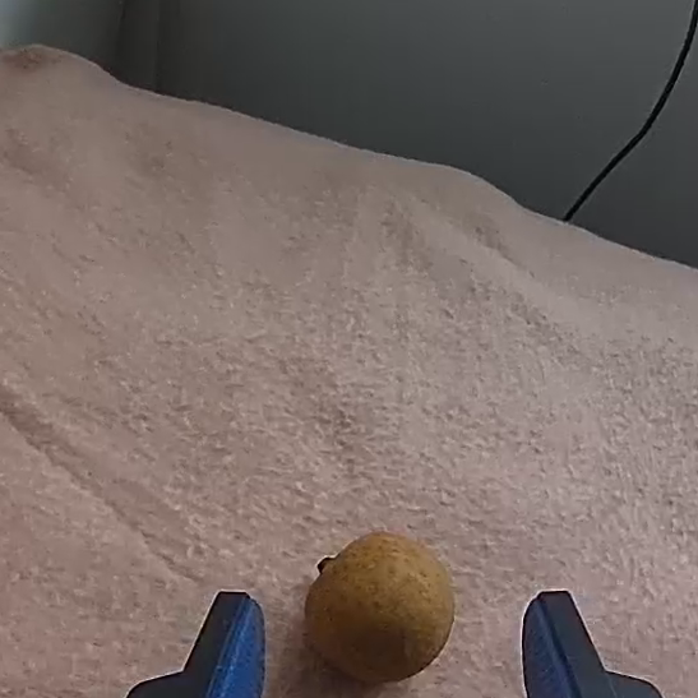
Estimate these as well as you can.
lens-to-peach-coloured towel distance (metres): 0.17
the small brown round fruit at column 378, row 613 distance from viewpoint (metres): 0.13
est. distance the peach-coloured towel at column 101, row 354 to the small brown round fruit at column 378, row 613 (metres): 0.09
